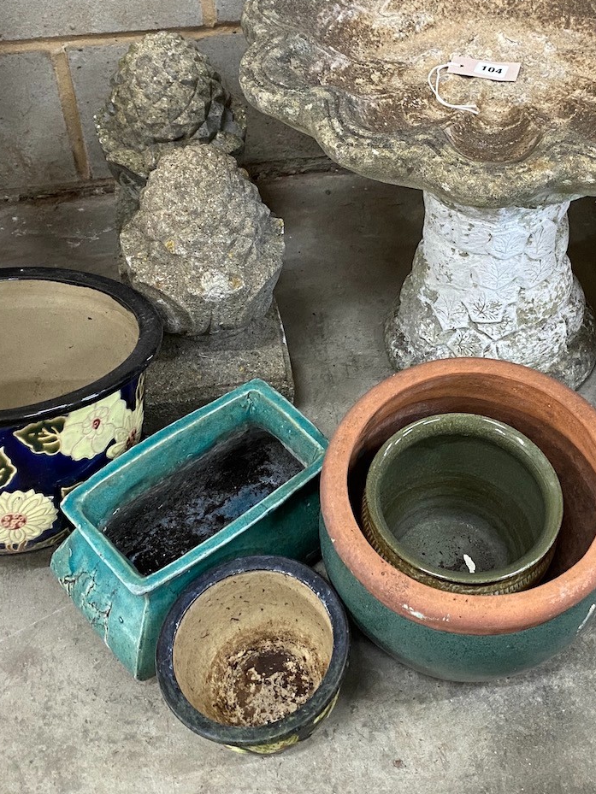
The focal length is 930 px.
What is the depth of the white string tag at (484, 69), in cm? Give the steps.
Edges: (447, 65), (518, 73)
Real size ≈ 11.1 cm
Apparent size = √((518 − 447)² + (73 − 65)²) = 71 px
Distance = focal length × real size ÷ apparent size = 930 × 11.1 ÷ 71 = 145.4 cm
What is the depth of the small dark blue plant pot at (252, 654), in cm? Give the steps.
Edges: (252, 555), (252, 752)
Real size ≈ 26.9 cm
Apparent size = 752 − 555 = 197 px
Distance = focal length × real size ÷ apparent size = 930 × 26.9 ÷ 197 = 127.0 cm
